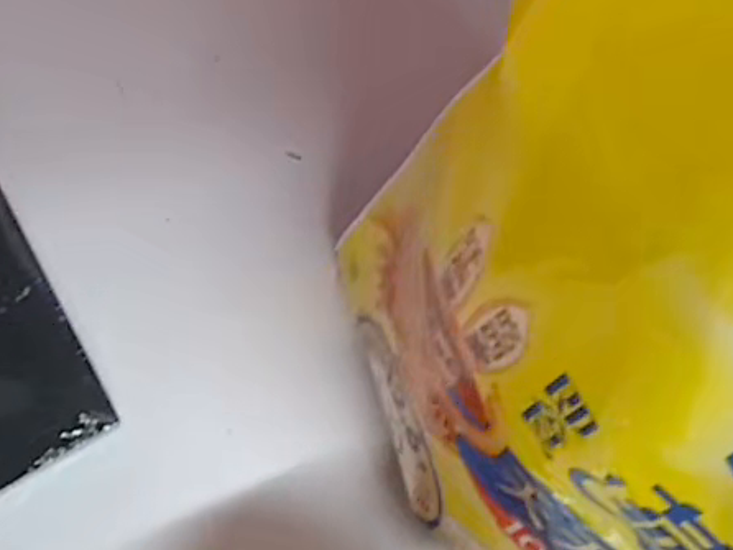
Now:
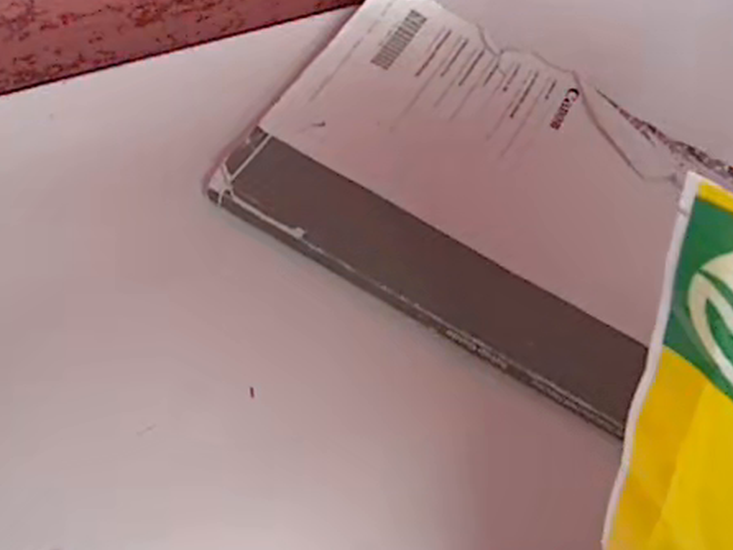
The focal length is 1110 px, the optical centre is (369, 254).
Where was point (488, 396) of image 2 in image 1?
out of view
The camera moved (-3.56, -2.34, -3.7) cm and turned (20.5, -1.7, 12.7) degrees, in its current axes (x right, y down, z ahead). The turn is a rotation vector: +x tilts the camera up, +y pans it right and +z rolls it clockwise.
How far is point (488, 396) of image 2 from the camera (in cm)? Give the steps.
Match in image 1: out of view, so can't triangulate
Estimated depth ≈ 47.3 cm
